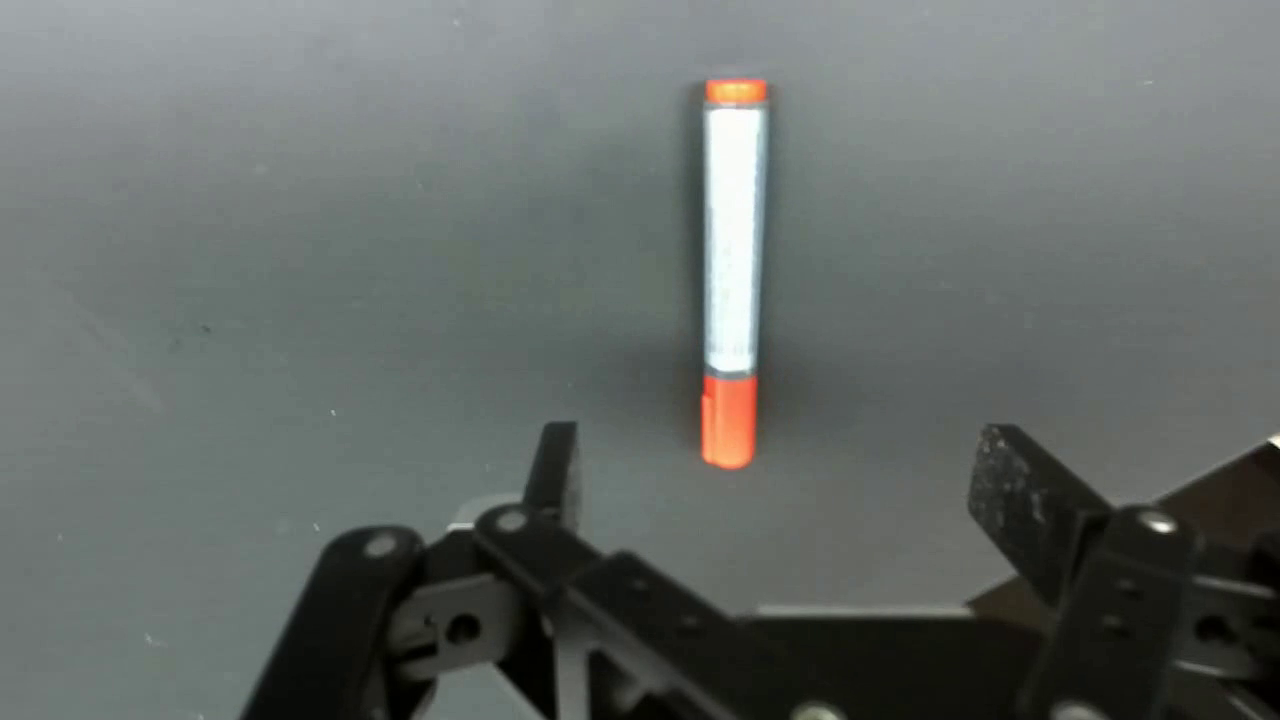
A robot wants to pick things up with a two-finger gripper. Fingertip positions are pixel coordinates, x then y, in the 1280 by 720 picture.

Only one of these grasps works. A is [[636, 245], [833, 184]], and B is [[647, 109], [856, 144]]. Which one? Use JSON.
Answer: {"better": "A", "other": "off_balance"}

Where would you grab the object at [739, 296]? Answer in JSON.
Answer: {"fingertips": [[670, 287], [791, 286]]}

